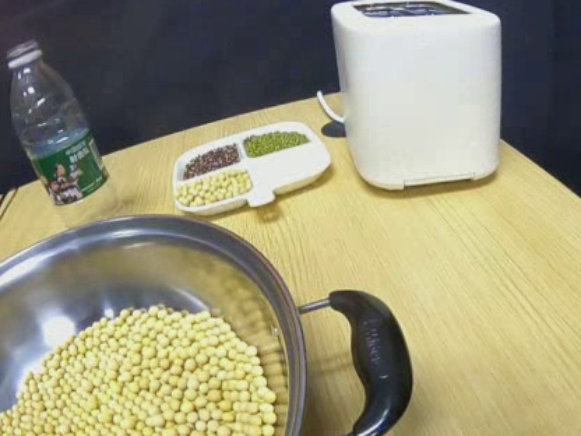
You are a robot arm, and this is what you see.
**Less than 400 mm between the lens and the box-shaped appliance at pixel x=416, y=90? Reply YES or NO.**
YES.

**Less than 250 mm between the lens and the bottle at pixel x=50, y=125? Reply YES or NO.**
NO.

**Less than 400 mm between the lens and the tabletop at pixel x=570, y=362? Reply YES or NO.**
YES.

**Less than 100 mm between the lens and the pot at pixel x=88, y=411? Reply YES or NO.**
NO.

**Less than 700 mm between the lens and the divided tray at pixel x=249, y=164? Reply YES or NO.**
YES.

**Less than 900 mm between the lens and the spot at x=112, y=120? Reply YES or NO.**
YES.

